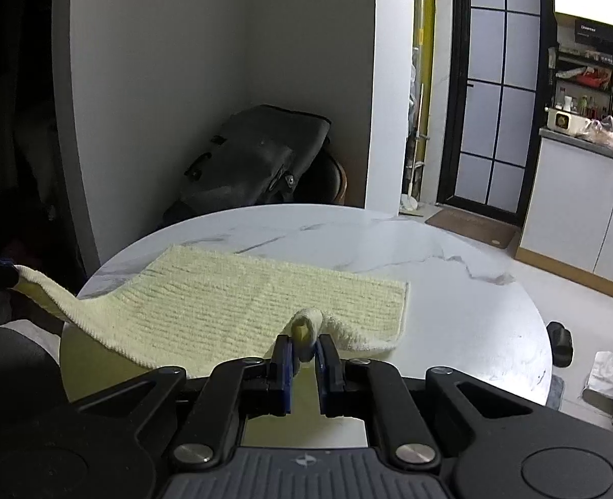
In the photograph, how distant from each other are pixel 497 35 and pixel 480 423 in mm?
2701

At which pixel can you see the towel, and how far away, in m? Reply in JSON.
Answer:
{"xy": [270, 286], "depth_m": 0.442}

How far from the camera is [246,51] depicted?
113.1cm

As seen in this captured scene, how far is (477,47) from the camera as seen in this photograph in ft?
6.899

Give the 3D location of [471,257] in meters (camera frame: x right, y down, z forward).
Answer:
(0.246, 0.011, 0.526)

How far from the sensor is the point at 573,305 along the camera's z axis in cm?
155.8

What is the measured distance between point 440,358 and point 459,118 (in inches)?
97.22

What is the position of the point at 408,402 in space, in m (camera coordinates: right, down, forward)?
(0.021, 0.032, 0.072)

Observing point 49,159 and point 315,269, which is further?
point 49,159

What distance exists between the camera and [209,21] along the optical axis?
983 millimetres

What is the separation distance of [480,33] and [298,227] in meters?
2.340

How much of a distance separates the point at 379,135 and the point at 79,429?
1073mm

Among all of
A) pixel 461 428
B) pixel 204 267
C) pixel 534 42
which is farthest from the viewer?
pixel 534 42

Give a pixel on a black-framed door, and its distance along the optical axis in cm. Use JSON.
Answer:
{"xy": [496, 87], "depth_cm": 213.5}

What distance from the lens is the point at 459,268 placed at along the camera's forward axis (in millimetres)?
497

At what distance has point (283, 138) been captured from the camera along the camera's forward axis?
98.9cm

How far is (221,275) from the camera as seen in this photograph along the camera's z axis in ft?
1.514

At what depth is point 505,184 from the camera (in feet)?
7.694

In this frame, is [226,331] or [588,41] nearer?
[226,331]
